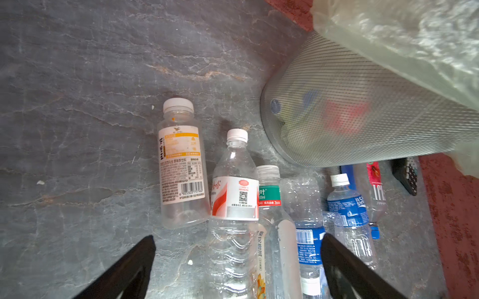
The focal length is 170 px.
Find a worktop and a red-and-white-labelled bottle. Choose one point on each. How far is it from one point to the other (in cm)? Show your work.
Worktop: at (78, 129), depth ~ 20.4 cm
Red-and-white-labelled bottle: at (234, 196), depth ~ 20.9 cm
Gap across the image ~ 20.6 cm
Depth gap = 20.9 - 20.4 = 0.5 cm
Straight-line distance = sqrt(gap across the image**2 + depth gap**2) = sqrt(20.6**2 + 0.5**2) = 20.6 cm
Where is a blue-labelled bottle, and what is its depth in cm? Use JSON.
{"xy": [346, 207], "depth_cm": 31.3}
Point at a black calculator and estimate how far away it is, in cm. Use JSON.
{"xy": [405, 178], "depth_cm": 49.2}
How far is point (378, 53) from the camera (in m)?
0.121
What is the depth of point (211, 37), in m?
0.327
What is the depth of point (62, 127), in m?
0.198
